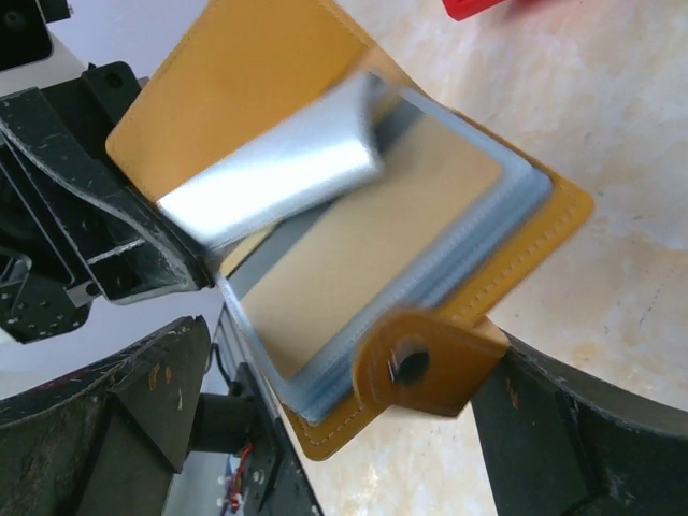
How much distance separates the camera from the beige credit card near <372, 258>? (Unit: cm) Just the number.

13.2

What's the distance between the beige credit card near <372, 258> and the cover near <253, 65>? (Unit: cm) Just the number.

8.8

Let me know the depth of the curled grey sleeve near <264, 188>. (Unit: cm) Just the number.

14.8

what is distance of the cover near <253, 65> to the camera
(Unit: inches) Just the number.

6.6

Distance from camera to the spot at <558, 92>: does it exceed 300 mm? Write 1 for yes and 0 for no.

0

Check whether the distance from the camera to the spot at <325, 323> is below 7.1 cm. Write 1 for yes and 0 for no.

0

